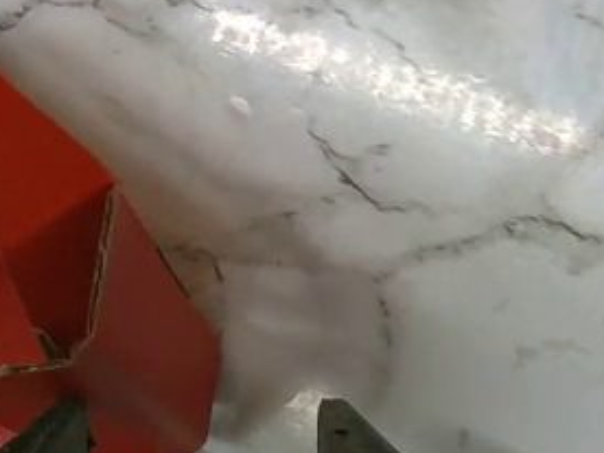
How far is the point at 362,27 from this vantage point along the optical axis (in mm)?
196

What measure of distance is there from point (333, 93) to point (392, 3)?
2.3 cm

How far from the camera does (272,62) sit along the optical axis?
0.20 metres

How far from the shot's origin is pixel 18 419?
0.16 m

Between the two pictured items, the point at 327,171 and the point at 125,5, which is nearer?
the point at 327,171

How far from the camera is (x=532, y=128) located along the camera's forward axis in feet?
0.59

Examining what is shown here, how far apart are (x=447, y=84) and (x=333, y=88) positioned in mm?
26

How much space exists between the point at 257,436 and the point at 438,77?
0.296ft

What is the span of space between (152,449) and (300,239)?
2.27 inches

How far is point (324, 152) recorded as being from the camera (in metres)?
0.20

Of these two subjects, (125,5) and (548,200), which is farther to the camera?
(125,5)

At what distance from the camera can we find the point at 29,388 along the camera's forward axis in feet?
0.46

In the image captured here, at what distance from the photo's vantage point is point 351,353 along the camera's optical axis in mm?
191

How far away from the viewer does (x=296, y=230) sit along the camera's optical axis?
0.652ft

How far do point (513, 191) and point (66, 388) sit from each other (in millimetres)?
98

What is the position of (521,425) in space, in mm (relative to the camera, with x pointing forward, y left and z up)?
(176, -45, -41)

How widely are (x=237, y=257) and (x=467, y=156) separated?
5.8cm

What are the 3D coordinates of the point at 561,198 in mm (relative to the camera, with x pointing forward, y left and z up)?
(177, -51, 5)

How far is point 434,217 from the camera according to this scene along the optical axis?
0.19m

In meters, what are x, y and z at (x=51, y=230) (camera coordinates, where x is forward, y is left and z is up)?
(0.128, 0.038, -0.001)
